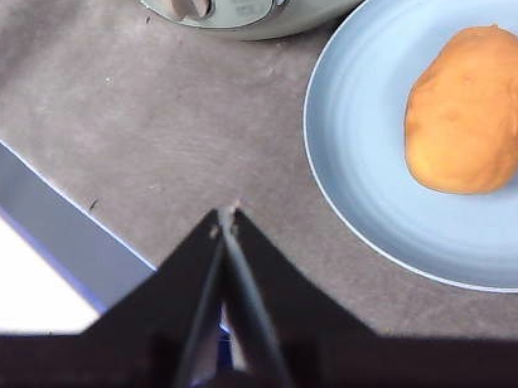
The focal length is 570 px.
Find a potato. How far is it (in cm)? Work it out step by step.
Pixel: (474, 108)
Edge pixels: (435, 189), (512, 35)
Apparent span = √((512 - 435)² + (189 - 35)²) = 172 px
Actual span ≈ 8.7 cm
Distance from the camera = focal length × actual span / apparent span = 570 × 8.7 / 172 = 28.8 cm
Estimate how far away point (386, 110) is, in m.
0.346
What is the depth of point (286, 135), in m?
0.373
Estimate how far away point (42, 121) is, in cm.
47.5
